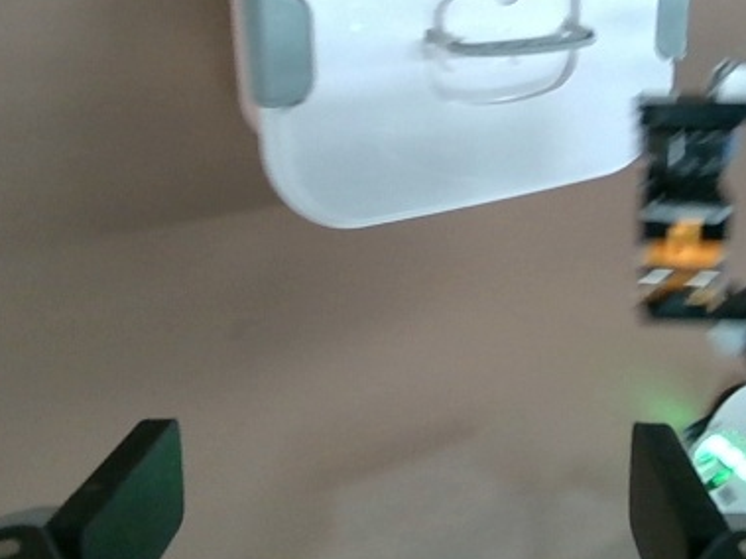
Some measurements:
* **TCP lateral offset to the switch located at column 683, row 256:** right: 11 centimeters
* **the box located at column 467, row 30 position wrt fingertips:** right: 2 centimeters, up: 13 centimeters, forward: 33 centimeters
* **depth to the switch located at column 683, row 256:** 32 centimeters
